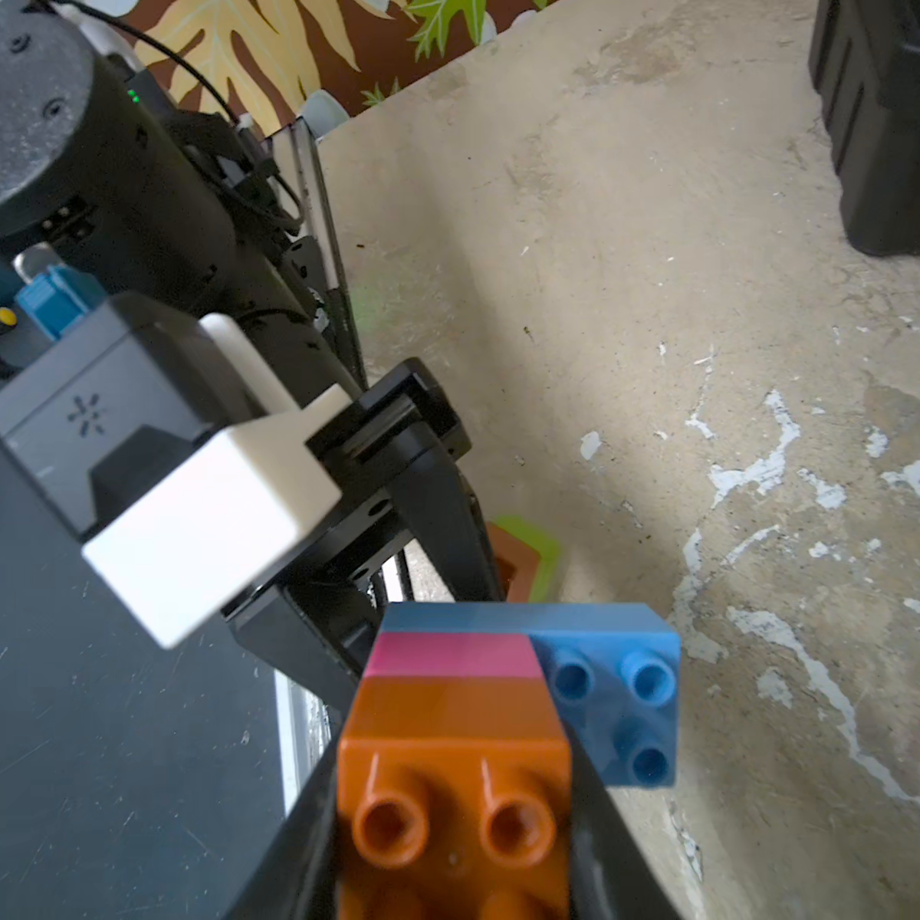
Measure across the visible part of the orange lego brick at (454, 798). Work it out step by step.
Actual size ≈ 3.1 cm
Endpoints: (337, 798), (569, 798)
Apparent size = 569 - 337 = 232 px
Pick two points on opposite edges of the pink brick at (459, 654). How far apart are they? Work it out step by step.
Actual size ≈ 3.0 cm
Endpoints: (371, 655), (534, 654)
Apparent size = √((534 - 371)² + (655 - 654)²) = 163 px
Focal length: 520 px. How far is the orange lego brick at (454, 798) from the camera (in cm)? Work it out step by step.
Depth = focal length · actual size / apparent size = 520 · 3.1 / 232 = 6.9 cm
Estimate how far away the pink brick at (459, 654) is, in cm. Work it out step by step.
Depth = focal length · actual size / apparent size = 520 · 3.0 / 163 = 9.6 cm
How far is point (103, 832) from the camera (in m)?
0.301
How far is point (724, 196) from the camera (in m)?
0.350
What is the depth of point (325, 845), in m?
0.068
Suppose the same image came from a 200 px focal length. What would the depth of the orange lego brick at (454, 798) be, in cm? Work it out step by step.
Depth = focal length · actual size / apparent size = 200 · 3.1 / 232 = 2.7 cm
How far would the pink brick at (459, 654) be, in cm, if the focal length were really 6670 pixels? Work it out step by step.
Depth = focal length · actual size / apparent size = 6670 · 3.0 / 163 = 122.8 cm
